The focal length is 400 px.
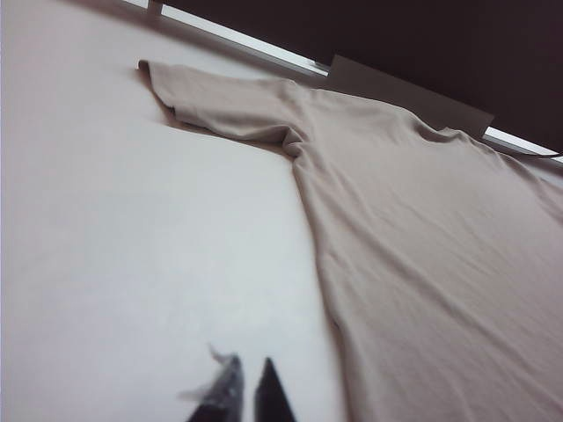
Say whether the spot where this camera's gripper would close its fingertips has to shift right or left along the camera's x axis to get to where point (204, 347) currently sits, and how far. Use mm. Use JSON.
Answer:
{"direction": "left", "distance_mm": 41}

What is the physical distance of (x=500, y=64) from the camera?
2.375 ft

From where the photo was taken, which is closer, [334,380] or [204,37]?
[334,380]

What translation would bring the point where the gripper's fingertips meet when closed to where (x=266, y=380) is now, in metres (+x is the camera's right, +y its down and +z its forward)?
(-0.004, 0.061, 0.142)

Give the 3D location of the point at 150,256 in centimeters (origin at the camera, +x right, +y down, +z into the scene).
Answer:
(-9.5, 3.0, 27.5)

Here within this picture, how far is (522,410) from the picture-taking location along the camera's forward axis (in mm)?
294

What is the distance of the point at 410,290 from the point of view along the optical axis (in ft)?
1.152

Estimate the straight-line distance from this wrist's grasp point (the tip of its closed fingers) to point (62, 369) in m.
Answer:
0.153

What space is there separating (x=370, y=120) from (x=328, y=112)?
0.253ft

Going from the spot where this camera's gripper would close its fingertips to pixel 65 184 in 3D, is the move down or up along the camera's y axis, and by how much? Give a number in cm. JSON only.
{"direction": "up", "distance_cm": 5.9}

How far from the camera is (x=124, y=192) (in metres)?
0.314

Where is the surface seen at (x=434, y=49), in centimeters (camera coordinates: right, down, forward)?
(25.5, -28.6, 70.6)

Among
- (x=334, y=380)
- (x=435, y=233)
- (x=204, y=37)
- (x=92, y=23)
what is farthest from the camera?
(x=204, y=37)

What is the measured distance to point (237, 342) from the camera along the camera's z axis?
0.249 m

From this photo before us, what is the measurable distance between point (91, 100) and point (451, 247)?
15.84 inches

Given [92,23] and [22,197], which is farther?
[92,23]

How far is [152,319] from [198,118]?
25.1cm

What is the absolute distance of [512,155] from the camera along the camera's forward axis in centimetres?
82.4

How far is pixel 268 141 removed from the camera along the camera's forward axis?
470 millimetres

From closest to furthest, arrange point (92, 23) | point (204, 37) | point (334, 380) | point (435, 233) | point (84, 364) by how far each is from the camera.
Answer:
point (84, 364) < point (334, 380) < point (435, 233) < point (92, 23) < point (204, 37)

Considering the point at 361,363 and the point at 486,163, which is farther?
the point at 486,163

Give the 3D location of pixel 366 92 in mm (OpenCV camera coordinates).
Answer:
(143, -221, 741)

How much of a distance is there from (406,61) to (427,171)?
0.834ft

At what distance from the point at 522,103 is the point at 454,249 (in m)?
0.504

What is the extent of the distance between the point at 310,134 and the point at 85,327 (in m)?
0.354

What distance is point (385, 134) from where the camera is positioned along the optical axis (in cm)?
63.5

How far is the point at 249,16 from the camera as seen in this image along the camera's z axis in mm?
668
